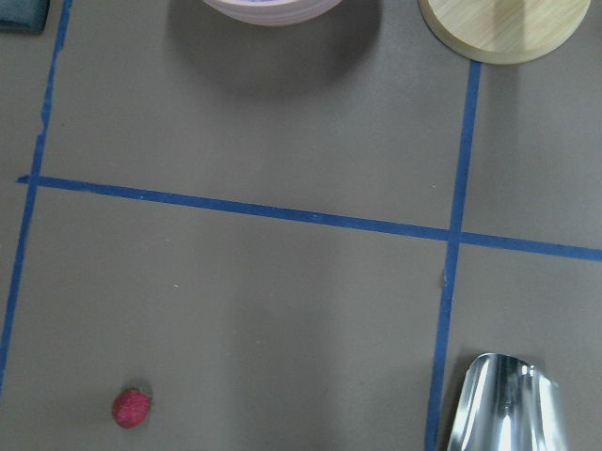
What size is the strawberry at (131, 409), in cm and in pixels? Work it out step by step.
Actual span ≈ 3.1 cm
Opposite edges: (118, 396), (143, 421)
Span in pixels = √((143 - 118)² + (421 - 396)²) = 35 px
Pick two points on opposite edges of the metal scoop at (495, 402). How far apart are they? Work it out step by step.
Actual span ≈ 8.8 cm
Opposite edges: (457, 402), (560, 402)
Span in pixels = 560 - 457 = 103 px
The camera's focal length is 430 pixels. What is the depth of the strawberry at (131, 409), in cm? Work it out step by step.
Depth = focal length · actual span / span in pixels = 430 · 3.1 / 35 = 38.1 cm
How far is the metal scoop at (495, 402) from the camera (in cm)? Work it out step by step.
Depth = focal length · actual span / span in pixels = 430 · 8.8 / 103 = 36.7 cm
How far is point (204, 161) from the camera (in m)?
0.407
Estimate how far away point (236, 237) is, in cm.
39.8
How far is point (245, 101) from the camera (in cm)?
40.7
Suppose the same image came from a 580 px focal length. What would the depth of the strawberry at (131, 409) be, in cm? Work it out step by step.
Depth = focal length · actual span / span in pixels = 580 · 3.1 / 35 = 51.4 cm
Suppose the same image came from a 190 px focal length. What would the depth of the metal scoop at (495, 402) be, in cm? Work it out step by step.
Depth = focal length · actual span / span in pixels = 190 · 8.8 / 103 = 16.2 cm
